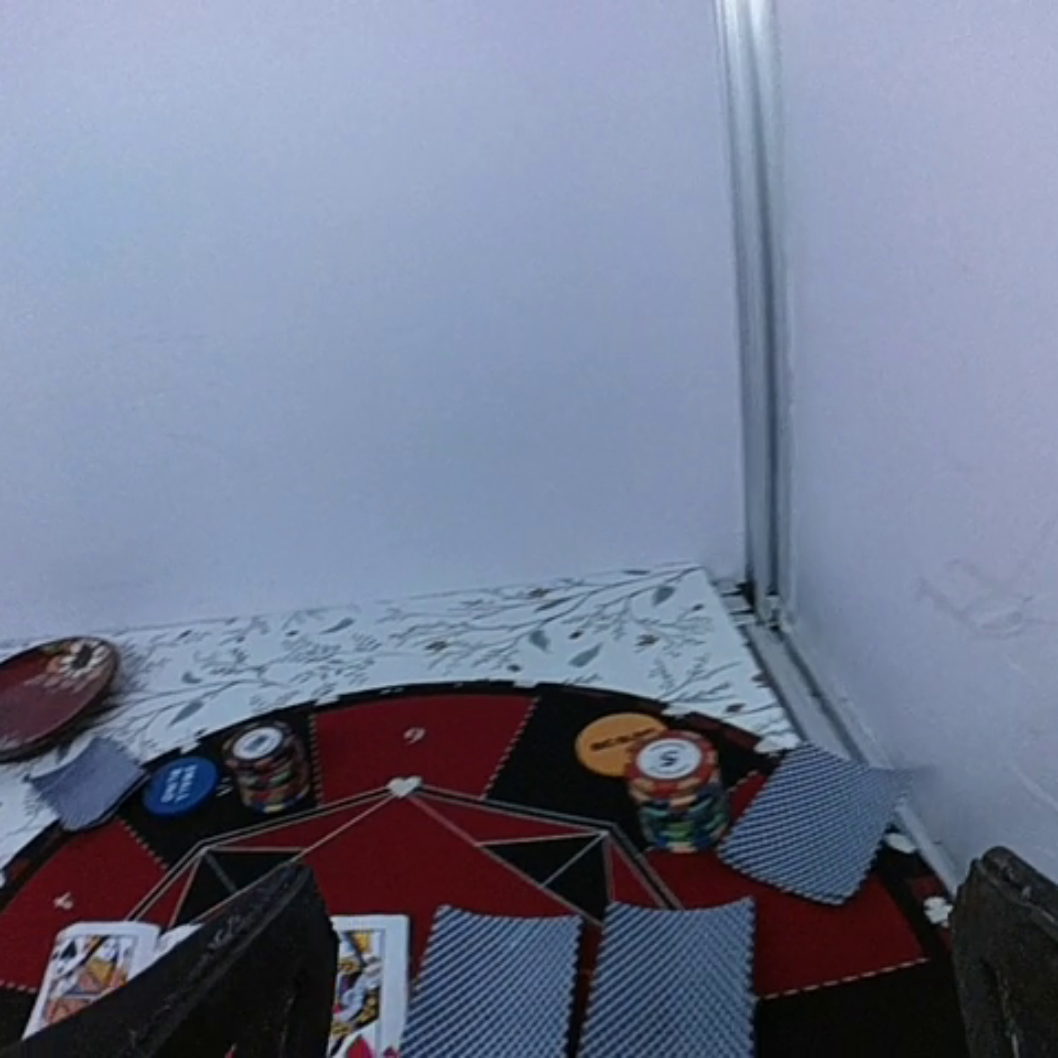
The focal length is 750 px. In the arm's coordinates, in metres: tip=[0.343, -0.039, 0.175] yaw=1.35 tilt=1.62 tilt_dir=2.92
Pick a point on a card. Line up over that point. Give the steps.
Card: pixel (373, 942)
Where the gripper would land: below the picture
Error right in the picture ≈ -0.121 m
Error up in the picture ≈ 0.112 m
Picture right, in the arm's axes = (cos(yaw), sin(yaw)) = (cos(1.35), sin(1.35)) = (0.219, 0.976)
Picture up, in the arm's axes = (-sin(yaw), cos(yaw)) = (-0.976, 0.219)
Move = error right × picture right + error up × picture up = -0.121 × (0.219, 0.976) + 0.112 × (-0.976, 0.219) = (-0.136, -0.094) m
New position = tip + move = (0.343, -0.039) + (-0.136, -0.094) = (0.207, -0.133) m
Distance to move = √((-0.136)² + (-0.094)²) = 0.165 m
Lined up already (within 0.02 m)? 0.165 ≥ 0.02, so no
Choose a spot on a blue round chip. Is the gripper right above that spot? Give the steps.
Blue round chip: pixel (186, 781)
Where the gripper would land: below the picture
Error right in the picture ≈ -0.264 m
Error up in the picture ≈ 0.206 m
Picture right, in the arm's axes = (cos(yaw), sin(yaw)) = (cos(1.35), sin(1.35)) = (0.219, 0.976)
Picture up, in the arm's axes = (-sin(yaw), cos(yaw)) = (-0.976, 0.219)
Move = error right × picture right + error up × picture up = -0.264 × (0.219, 0.976) + 0.206 × (-0.976, 0.219) = (-0.259, -0.213) m
New position = tip + move = (0.343, -0.039) + (-0.259, -0.213) = (0.084, -0.252) m
Distance to move = √((-0.259)² + (-0.213)²) = 0.335 m
Lined up (within 0.02 m)? 0.335 ≥ 0.02, so no
